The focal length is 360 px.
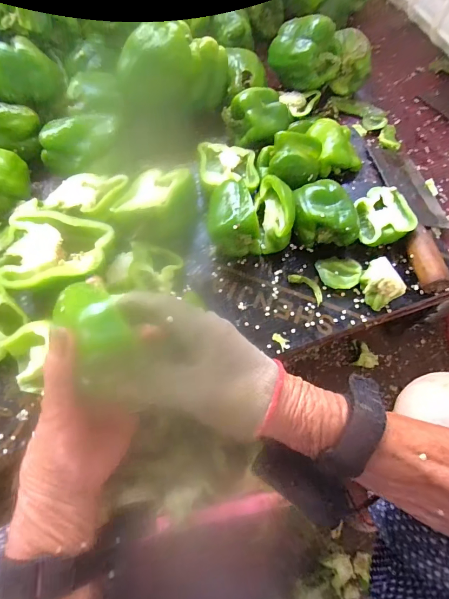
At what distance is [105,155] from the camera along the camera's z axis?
0.490m

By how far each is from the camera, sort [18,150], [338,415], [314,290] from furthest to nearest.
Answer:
[18,150] → [314,290] → [338,415]

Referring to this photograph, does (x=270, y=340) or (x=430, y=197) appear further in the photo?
(x=430, y=197)

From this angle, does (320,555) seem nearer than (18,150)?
No

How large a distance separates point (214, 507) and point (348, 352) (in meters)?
0.480

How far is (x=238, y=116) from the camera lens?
51.0cm

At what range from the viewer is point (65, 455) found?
23.3cm

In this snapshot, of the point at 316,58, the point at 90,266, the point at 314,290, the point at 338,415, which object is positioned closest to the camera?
the point at 338,415

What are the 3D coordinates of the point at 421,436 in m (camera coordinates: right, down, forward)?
(0.125, 0.087, 0.228)

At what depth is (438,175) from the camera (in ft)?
1.814

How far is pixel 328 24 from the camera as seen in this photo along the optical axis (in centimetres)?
53.6

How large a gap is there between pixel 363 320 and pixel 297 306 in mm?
78

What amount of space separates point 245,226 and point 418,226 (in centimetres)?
22.1

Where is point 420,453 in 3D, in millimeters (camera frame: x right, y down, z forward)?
(123, 96, 224)

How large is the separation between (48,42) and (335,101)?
467mm

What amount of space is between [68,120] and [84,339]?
39.1cm

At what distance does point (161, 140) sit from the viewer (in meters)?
0.509

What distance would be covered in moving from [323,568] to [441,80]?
2.933ft

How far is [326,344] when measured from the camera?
401 millimetres

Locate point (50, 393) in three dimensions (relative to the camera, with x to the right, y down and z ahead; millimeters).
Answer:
(-106, 57, 219)

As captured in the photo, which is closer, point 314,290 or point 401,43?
point 314,290

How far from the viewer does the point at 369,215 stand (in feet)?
1.506

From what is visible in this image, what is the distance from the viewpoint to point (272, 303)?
0.419 metres
